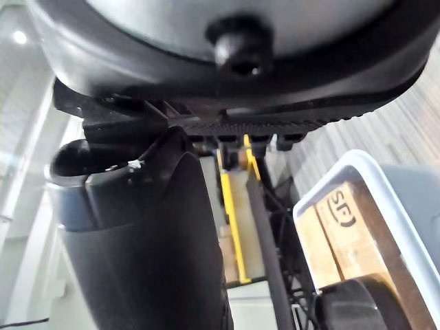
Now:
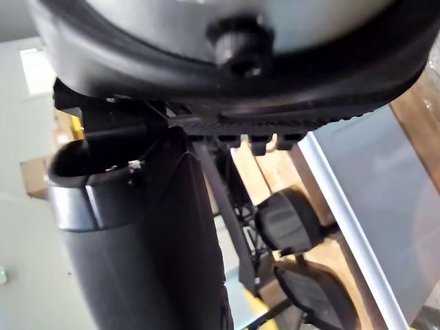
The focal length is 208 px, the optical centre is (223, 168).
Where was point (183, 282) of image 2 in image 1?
on the gripper
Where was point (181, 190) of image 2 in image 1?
on the gripper
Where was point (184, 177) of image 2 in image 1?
on the gripper
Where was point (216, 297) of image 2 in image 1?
on the gripper
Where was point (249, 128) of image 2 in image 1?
on the gripper
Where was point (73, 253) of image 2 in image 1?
on the gripper
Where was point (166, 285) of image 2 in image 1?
on the gripper
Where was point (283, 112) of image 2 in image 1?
on the gripper
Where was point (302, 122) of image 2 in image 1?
on the gripper
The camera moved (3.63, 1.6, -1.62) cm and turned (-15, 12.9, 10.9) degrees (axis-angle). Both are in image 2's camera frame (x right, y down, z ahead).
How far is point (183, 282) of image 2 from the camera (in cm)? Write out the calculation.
Same point in image 1: it moves with the camera, so can't triangulate
Depth by eye ≈ 6.3 cm
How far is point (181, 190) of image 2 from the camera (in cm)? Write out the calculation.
Same point in image 1: it moves with the camera, so can't triangulate
Depth by eye ≈ 6.2 cm
